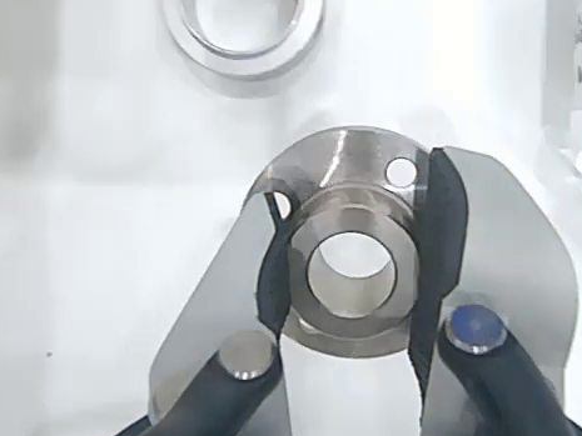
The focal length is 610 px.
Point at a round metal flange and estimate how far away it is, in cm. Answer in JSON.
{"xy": [346, 181], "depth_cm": 12.4}
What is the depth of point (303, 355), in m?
0.204
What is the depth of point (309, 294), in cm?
12.1
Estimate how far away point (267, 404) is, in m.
0.083
